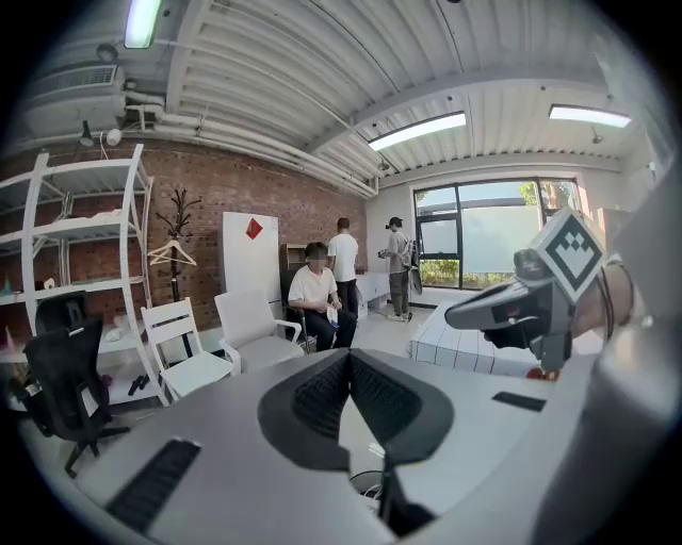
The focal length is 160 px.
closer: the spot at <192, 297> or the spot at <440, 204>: The spot at <192, 297>.
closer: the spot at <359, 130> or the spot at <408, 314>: The spot at <359, 130>.
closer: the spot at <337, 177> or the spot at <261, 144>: The spot at <261, 144>.
